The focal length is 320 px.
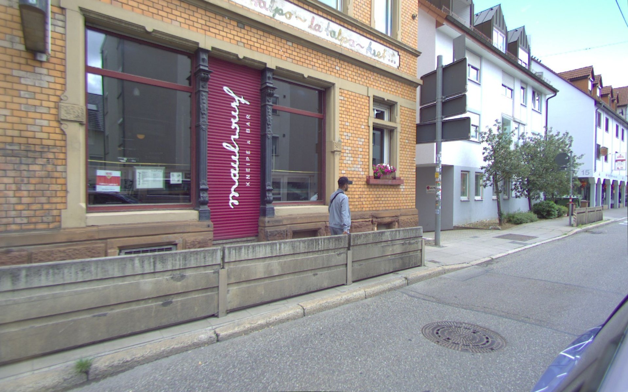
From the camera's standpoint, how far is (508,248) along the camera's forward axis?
29.4ft

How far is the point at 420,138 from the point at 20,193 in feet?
30.3

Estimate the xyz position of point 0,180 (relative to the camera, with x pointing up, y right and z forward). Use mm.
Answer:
(137, -3663, 3841)

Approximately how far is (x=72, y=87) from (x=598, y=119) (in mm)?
36138

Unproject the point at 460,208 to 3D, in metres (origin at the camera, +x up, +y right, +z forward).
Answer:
(-0.74, 7.04, 15.21)

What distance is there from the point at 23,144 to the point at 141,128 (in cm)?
725

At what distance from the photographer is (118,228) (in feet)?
15.0

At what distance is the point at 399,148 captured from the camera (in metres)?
8.78

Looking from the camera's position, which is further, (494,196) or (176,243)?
(494,196)

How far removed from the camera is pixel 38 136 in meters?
4.07

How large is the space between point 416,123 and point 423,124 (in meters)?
0.20

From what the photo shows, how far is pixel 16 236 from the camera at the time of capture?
12.8 ft

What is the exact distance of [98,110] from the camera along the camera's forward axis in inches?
332

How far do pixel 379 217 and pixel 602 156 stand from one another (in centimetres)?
3249

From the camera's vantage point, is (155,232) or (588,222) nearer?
(155,232)

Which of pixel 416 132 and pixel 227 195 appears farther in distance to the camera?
pixel 416 132

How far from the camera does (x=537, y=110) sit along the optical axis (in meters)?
21.5

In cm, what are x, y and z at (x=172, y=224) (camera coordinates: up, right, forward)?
(-49, -213, 502)

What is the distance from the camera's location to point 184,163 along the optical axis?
18.4 feet

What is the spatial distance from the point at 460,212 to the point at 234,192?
41.2ft

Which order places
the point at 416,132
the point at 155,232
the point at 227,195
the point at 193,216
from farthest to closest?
the point at 416,132
the point at 227,195
the point at 193,216
the point at 155,232

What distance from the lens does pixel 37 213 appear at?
4064 millimetres

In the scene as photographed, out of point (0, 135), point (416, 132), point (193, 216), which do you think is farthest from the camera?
point (416, 132)
